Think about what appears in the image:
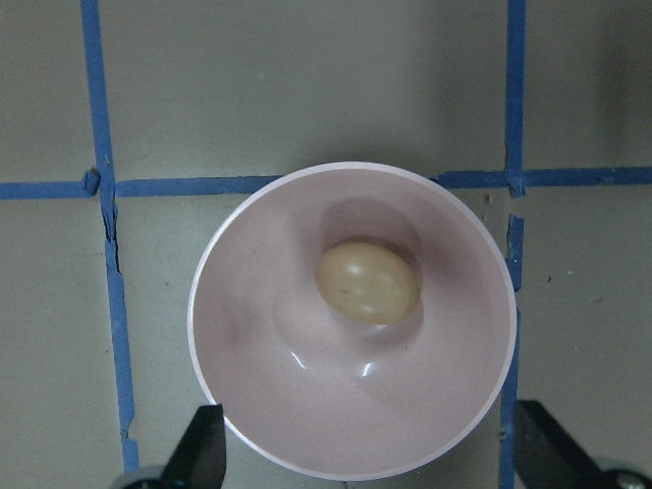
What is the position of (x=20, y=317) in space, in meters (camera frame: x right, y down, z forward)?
(-0.178, 0.042, 0.270)

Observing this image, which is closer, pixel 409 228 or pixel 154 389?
pixel 409 228

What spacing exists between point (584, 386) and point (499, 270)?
115 mm

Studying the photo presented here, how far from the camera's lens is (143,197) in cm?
26.0

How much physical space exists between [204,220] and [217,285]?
0.179 ft

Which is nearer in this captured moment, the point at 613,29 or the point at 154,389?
the point at 613,29

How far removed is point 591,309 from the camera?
0.26 meters

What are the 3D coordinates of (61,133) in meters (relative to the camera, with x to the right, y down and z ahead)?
(-0.147, -0.060, 0.256)

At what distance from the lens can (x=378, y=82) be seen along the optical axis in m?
0.25

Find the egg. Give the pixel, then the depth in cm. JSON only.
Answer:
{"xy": [367, 281], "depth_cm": 23.8}

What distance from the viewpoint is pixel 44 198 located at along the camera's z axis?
260 mm

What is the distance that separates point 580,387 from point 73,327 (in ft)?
0.96

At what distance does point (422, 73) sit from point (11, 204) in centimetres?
23.5

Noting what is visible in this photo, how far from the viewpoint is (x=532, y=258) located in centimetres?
26.0

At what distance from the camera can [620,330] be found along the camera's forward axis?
26.2 cm

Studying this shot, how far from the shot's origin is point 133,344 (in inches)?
10.75

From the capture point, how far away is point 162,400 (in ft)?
0.91
